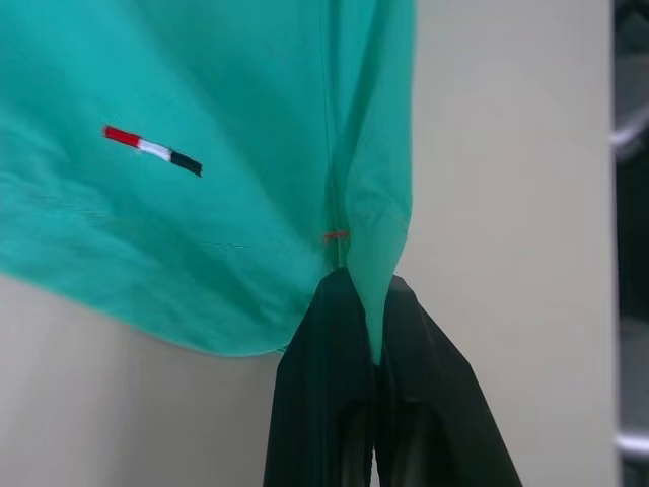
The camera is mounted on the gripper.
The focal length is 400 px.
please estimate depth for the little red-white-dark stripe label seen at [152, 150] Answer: 11.9 cm
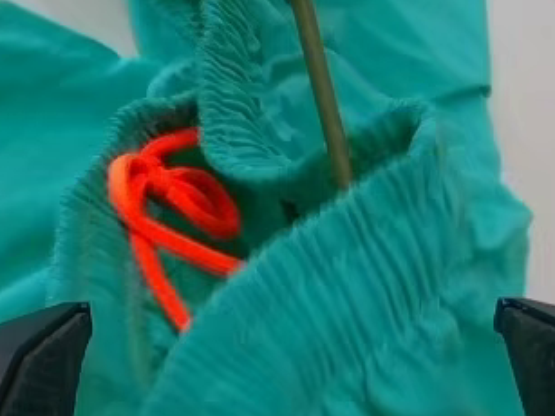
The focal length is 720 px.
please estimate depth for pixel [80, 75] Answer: 24.3 cm
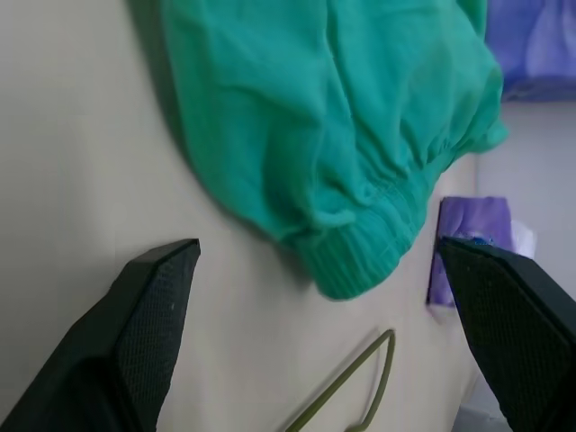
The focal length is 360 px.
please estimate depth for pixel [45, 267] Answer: 7.1 cm
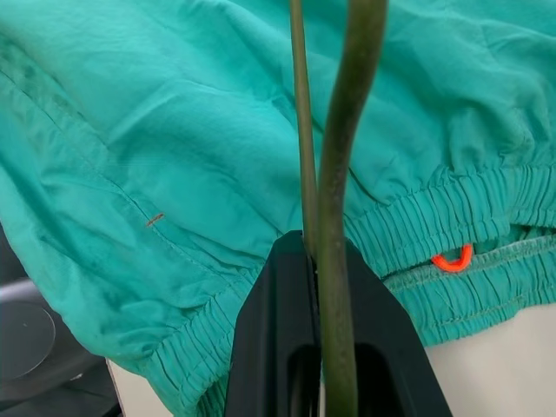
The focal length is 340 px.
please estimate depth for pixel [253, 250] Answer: 10.8 cm
